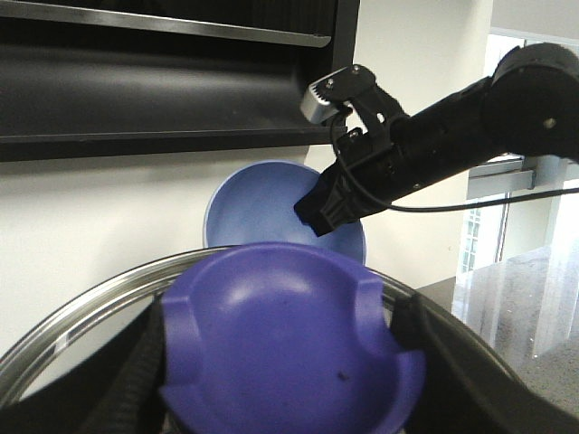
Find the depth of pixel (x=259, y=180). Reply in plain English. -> The estimated depth of pixel (x=259, y=180) from the camera is 0.402 meters.
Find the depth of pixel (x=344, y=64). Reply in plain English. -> The estimated depth of pixel (x=344, y=64) from the camera is 0.555 meters.
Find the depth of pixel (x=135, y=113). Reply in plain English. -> The estimated depth of pixel (x=135, y=113) from the camera is 0.461 meters.
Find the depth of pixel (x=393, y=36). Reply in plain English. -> The estimated depth of pixel (x=393, y=36) from the camera is 0.687 meters.
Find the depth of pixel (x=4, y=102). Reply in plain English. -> The estimated depth of pixel (x=4, y=102) from the camera is 0.399 meters.
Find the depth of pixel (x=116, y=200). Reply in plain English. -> The estimated depth of pixel (x=116, y=200) from the camera is 0.510 meters.
